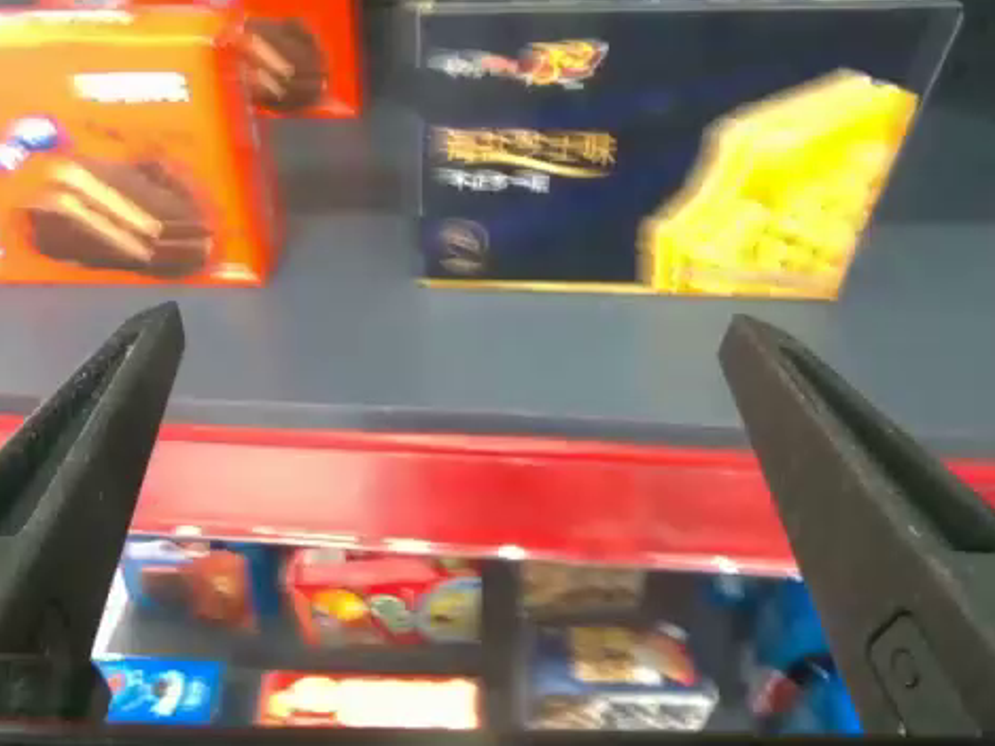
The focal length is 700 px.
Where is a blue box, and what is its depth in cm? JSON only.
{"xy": [684, 140], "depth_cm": 23.1}
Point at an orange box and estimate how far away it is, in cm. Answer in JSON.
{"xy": [37, 155], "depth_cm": 26.0}
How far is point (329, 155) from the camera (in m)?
0.387
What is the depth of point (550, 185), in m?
0.246
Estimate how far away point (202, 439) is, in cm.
23.5
